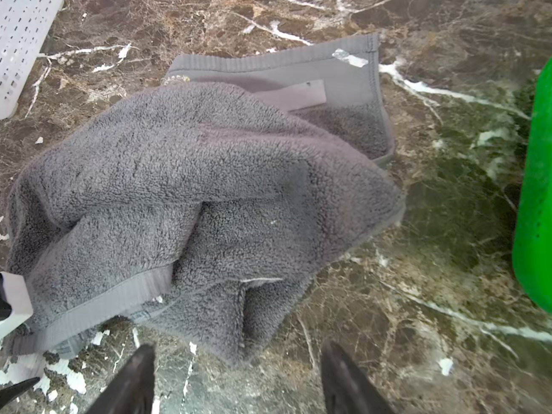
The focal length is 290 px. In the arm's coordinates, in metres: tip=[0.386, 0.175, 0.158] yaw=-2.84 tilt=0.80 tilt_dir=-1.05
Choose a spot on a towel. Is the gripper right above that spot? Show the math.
Towel: pixel (180, 216)
Where the gripper would land: (273, 320)
Error right in the picture ~ -0.054 m
Error up in the picture ~ 0.067 m
Picture right, in the arm's axes = (cos(yaw), sin(yaw)) = (cos(-2.84), sin(-2.84)) = (-0.955, -0.297)
Picture up, in the arm's axes = (-sin(yaw), cos(yaw)) = (0.297, -0.955)
Move = error right * picture right + error up * picture up = -0.054 * (-0.955, -0.297) + 0.067 * (0.297, -0.955) = (0.071, -0.048) m
New position = tip + move = (0.386, 0.175) + (0.071, -0.048) = (0.457, 0.127) m
Length of the move = sqrt(0.071**2 + (-0.048)**2) = 0.086 m
Lined up (within 0.02 m)? 0.086 >= 0.02, so no
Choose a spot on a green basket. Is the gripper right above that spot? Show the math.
Green basket: pixel (539, 254)
Where the gripper would land: (273, 320)
Error right in the picture ~ 0.163 m
Error up in the picture ~ 0.038 m
Picture right, in the arm's axes = (cos(yaw), sin(yaw)) = (cos(-2.84), sin(-2.84)) = (-0.955, -0.297)
Picture up, in the arm's axes = (-sin(yaw), cos(yaw)) = (0.297, -0.955)
Move = error right * picture right + error up * picture up = 0.163 * (-0.955, -0.297) + 0.038 * (0.297, -0.955) = (-0.144, -0.085) m
New position = tip + move = (0.386, 0.175) + (-0.144, -0.085) = (0.242, 0.090) m
Length of the move = sqrt((-0.144)**2 + (-0.085)**2) = 0.167 m
Lined up (within 0.02 m)? 0.167 >= 0.02, so no
